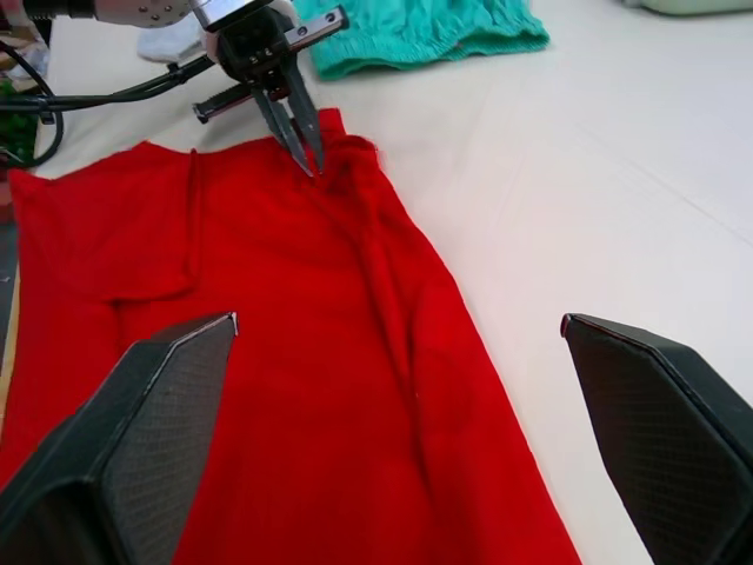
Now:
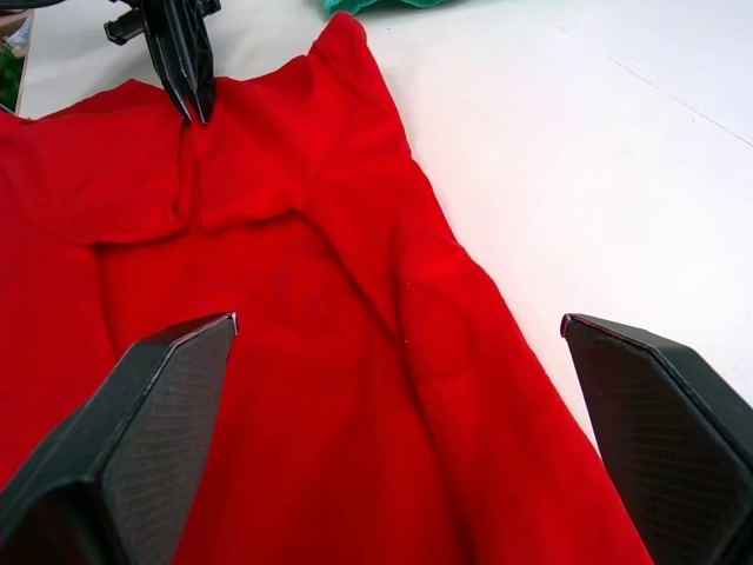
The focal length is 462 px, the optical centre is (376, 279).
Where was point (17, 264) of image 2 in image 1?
[43, 318]
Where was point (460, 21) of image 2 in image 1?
[444, 85]
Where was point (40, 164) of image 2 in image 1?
[63, 223]
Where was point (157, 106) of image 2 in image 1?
[169, 167]
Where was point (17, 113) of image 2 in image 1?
[39, 171]
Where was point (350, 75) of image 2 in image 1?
[342, 141]
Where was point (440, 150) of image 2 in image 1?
[423, 209]
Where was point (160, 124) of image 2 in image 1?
[171, 185]
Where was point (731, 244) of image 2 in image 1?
[678, 299]
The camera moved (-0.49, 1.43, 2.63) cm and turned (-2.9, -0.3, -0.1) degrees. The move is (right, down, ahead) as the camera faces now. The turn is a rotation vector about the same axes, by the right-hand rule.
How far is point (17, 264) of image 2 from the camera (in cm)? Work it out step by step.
Same point in image 1: (43, 318)
Lens distortion: small
Without the rotation = (43, 318) rotated by (2.9, 0.3, 0.1) degrees = (48, 294)
Parallax in x = 48 − 17 = 31 px
Pixels from centre = 48 − 376 = -328 px
Depth = (focal length × move right − pixels from centre × move ahead) / parallax = (462 × (-0.49) − (-328) × 2.63) / 31 = (-226.38 − (-862.64)) / 31 = 636.26 / 31 = 20.5 cm
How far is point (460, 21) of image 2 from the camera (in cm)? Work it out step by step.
Same point in image 1: (444, 85)
Lens distortion: small
Without the rotation = (444, 85) rotated by (2.9, 0.3, 0.1) degrees = (448, 57)
Parallax in y = 57 − 21 = 36 px
Pixels from centre = 57 − 279 = -222 px
Depth = (focal length × move down − pixels from centre × move ahead) / parallax = (462 × 1.43 − (-222) × 2.63) / 36 = (660.66 − (-583.86)) / 36 = 1244.52 / 36 = 34.6 cm
